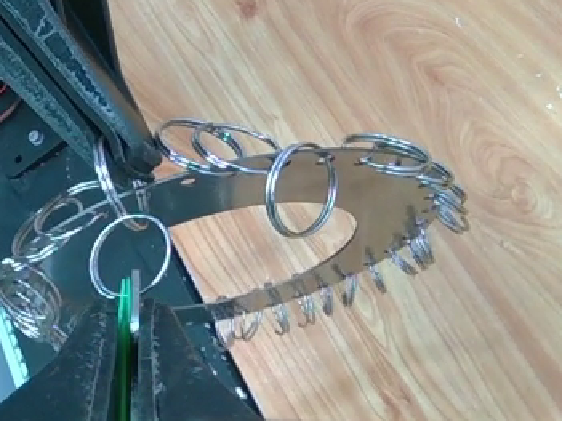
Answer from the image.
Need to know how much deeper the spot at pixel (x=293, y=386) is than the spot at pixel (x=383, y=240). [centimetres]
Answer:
17.1
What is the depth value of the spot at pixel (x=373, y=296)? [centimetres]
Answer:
36.8
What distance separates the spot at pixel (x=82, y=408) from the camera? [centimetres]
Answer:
8.1
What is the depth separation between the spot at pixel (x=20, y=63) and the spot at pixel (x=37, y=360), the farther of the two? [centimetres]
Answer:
26.4
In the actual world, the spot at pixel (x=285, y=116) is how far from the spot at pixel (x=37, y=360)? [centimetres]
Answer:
21.2
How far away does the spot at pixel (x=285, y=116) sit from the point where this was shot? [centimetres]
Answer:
41.5
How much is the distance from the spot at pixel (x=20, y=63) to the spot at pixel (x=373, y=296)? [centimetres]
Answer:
26.1
